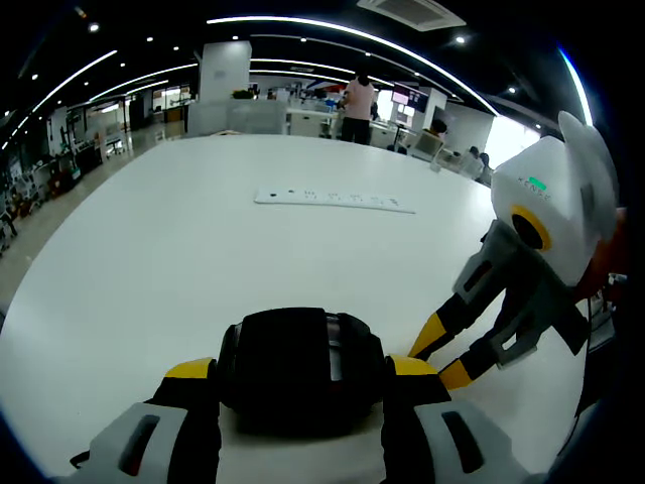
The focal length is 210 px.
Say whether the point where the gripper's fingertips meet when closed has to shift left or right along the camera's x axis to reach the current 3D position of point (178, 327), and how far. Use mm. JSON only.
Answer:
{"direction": "left", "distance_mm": 115}

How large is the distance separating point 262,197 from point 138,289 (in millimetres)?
234

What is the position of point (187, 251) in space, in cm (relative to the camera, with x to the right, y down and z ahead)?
(-14.0, -0.6, 21.8)

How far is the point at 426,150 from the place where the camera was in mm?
2537

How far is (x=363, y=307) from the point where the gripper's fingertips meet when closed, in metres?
0.096

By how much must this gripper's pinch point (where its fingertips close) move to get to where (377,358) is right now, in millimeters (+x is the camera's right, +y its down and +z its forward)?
(27, -13, -30)

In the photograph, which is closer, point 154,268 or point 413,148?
point 154,268

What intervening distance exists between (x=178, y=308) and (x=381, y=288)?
20.4 centimetres

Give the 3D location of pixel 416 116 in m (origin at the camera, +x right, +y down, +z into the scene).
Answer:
(2.255, -2.947, 3.351)

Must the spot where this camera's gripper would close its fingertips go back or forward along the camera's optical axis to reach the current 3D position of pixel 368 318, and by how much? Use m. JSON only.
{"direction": "forward", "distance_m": 0.073}

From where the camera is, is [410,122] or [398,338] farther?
[410,122]

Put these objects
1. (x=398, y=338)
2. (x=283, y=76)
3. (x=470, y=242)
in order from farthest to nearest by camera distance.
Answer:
(x=283, y=76) → (x=470, y=242) → (x=398, y=338)

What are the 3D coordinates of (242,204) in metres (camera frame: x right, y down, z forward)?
(-0.103, -0.080, 0.309)

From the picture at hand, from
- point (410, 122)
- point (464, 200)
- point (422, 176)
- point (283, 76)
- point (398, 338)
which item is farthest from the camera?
point (283, 76)

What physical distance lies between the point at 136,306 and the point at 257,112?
96.2 cm

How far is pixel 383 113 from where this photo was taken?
3.810 m

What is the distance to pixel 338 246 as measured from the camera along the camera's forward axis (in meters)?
0.263

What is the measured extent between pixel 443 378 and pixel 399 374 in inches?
2.80

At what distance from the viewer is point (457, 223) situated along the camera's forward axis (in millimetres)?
399

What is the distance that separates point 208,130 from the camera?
0.757 meters

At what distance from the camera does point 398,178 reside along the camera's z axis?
54.0cm

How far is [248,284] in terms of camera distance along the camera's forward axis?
0.198 m

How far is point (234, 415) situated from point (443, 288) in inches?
10.42

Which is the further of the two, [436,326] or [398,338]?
[398,338]

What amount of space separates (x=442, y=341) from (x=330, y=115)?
12.203ft

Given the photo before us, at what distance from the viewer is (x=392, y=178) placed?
53.1cm

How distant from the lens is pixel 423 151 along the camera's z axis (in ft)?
8.426
